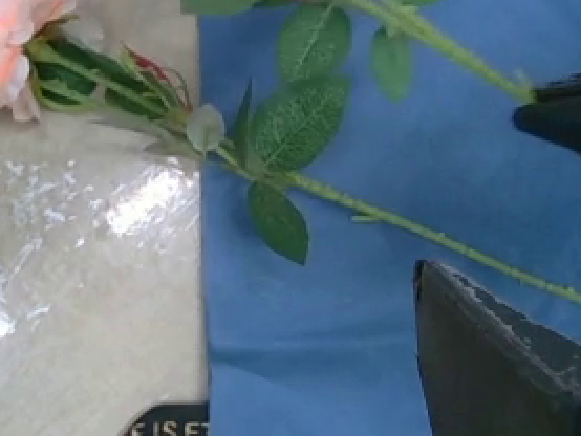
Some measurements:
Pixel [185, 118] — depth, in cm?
39.8 cm.
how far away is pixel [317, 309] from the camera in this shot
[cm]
43.0 cm.
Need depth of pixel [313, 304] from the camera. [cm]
43.0 cm.
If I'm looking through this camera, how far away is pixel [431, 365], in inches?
5.5 in.
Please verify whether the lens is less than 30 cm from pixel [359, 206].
No.
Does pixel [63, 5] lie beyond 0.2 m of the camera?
Yes.
